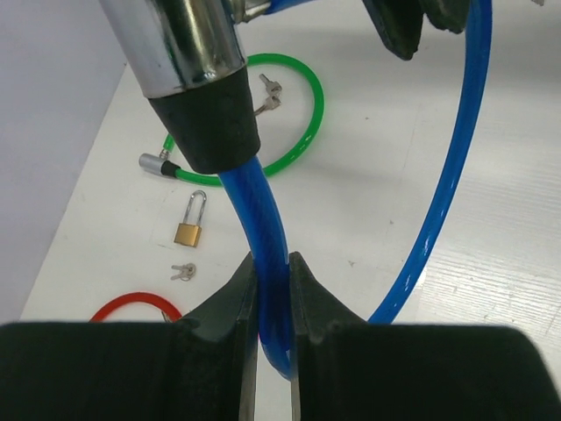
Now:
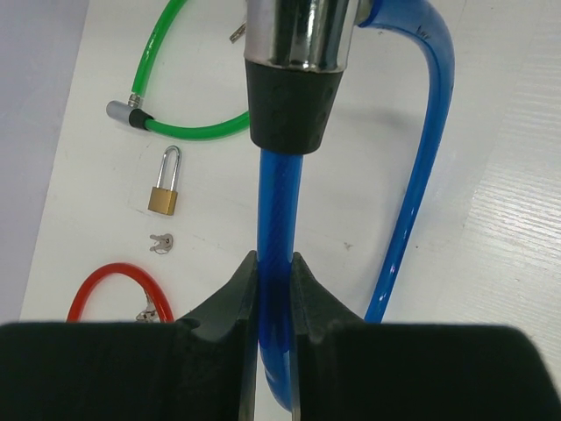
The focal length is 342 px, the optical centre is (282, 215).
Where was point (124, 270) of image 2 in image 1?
[143, 298]
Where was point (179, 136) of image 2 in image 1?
[207, 183]
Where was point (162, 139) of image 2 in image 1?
[189, 186]
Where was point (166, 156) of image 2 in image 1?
[192, 198]
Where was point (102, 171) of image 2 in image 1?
[123, 212]
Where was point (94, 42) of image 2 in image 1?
[124, 107]
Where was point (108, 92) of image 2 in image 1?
[135, 147]
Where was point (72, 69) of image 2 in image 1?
[99, 127]
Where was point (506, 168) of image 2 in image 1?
[457, 206]
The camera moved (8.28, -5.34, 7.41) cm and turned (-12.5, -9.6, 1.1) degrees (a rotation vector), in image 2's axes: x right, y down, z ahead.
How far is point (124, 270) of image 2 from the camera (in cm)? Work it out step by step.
Match in image 1: (143, 298)
Lens distortion: small
Without the rotation = (143, 298) rotated by (12.5, 9.6, -1.1) degrees = (210, 221)
Shift in x = 210 - 124 = 86 px
Pixels from centre = 210 - 282 = -72 px
Depth = (focal length * move right - pixels from centre * move ahead) / shift = (342 * 8.28 - (-72) * 7.41) / 86 = (2831.76 - (-533.52)) / 86 = 3365.28 / 86 = 39.1 cm
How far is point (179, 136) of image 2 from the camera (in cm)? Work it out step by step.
Match in image 1: (207, 183)
Lens distortion: small
Without the rotation = (207, 183) rotated by (12.5, 9.6, -1.1) degrees = (262, 107)
Shift in x = 262 - 179 = 83 px
Pixels from centre = 262 - 282 = -20 px
Depth = (focal length * move right - pixels from centre * move ahead) / shift = (342 * 8.28 - (-20) * 7.41) / 83 = (2831.76 - (-148.2)) / 83 = 2979.96 / 83 = 35.9 cm
